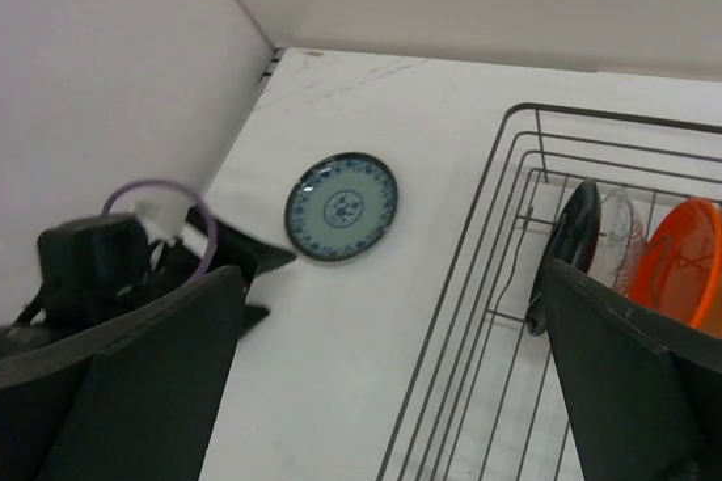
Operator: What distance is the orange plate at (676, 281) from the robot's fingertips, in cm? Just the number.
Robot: 35.9
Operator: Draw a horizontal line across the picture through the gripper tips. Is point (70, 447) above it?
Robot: no
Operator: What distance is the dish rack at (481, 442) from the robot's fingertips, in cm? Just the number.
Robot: 39.5
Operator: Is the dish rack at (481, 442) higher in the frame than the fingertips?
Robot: no
